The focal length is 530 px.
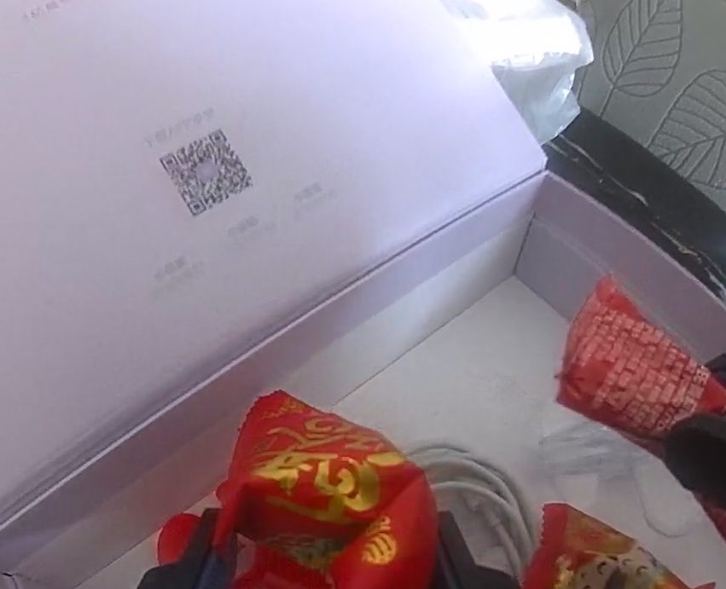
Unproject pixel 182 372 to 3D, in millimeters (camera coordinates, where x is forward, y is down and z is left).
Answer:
(121, 18, 44)

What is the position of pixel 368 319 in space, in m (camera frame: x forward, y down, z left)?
(0.159, 0.007, -0.002)

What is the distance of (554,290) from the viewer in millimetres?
204

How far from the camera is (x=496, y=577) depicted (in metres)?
0.08

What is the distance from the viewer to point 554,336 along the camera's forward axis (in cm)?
20.0

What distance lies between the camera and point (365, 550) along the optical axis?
0.273 feet

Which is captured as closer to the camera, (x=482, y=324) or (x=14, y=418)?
(x=14, y=418)

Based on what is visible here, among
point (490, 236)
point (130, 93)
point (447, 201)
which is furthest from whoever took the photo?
point (490, 236)

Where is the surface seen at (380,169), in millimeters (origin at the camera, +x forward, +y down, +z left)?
(150, -37, -5)

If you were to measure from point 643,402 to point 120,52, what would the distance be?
0.513 ft

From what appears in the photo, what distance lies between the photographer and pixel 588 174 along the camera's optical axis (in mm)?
279

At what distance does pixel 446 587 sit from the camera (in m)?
0.08

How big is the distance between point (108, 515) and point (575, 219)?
18.1 centimetres

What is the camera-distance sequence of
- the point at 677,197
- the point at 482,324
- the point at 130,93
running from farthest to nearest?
the point at 677,197, the point at 482,324, the point at 130,93

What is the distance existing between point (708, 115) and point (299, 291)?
0.40m

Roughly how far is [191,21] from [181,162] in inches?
1.92

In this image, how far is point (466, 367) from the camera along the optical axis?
0.19m

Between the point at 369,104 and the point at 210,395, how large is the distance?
96 mm

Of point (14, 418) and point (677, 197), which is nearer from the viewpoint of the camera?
point (14, 418)

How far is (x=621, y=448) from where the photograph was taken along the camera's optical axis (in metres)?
0.17

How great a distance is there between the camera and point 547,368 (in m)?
0.19

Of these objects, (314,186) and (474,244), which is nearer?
(314,186)

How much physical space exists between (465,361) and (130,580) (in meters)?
0.14
